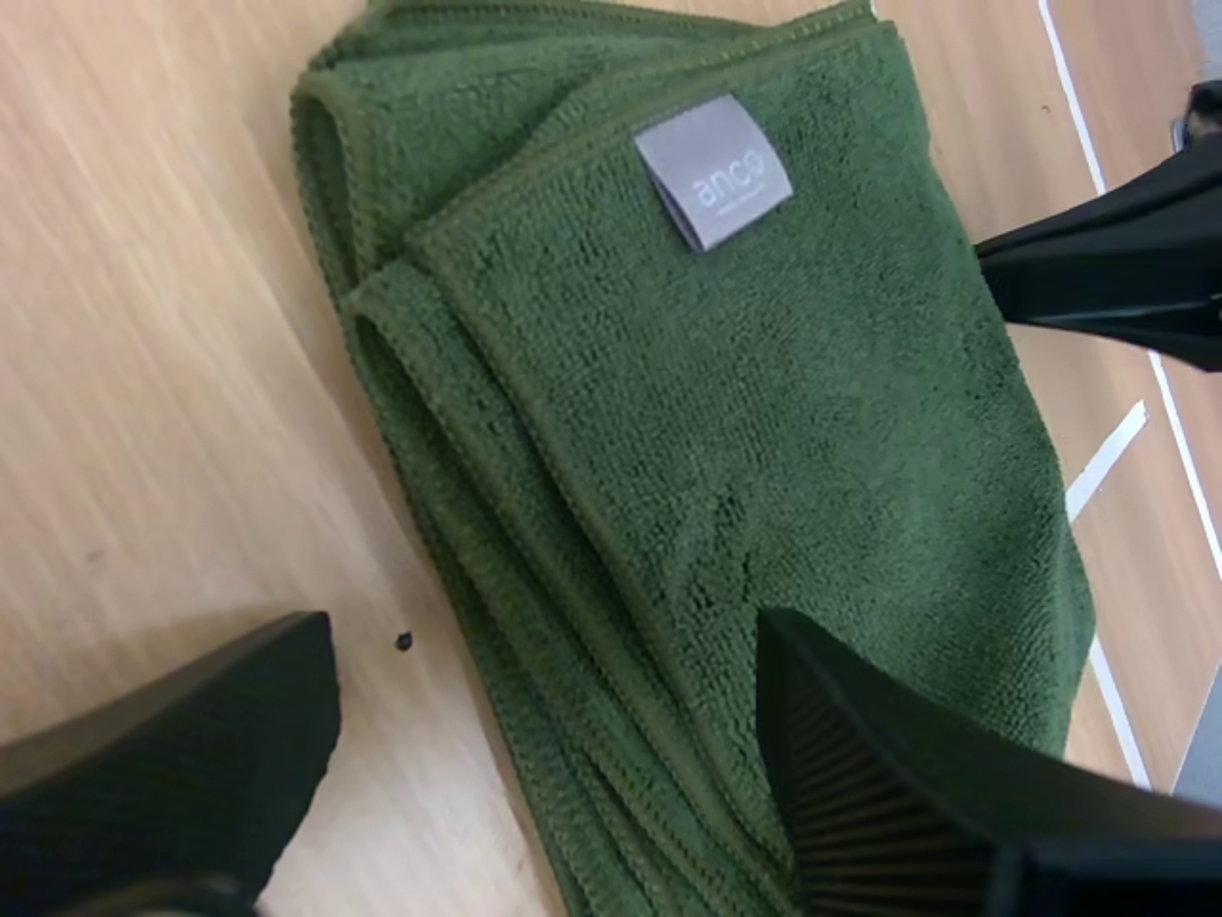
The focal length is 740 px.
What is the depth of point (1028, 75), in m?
0.33
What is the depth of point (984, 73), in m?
0.30
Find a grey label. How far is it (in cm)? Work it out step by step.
Pixel: (718, 172)
Edge pixels: (680, 115), (749, 225)
Span in pixels = sqrt((749 - 680)**2 + (225 - 115)**2) = 130 px
Actual span ~ 2.5 cm
Distance = focal length * actual span / span in pixels = 740 * 2.5 / 130 = 14.2 cm
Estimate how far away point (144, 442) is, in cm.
11.0
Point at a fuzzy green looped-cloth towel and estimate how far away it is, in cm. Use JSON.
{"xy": [652, 440], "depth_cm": 13.6}
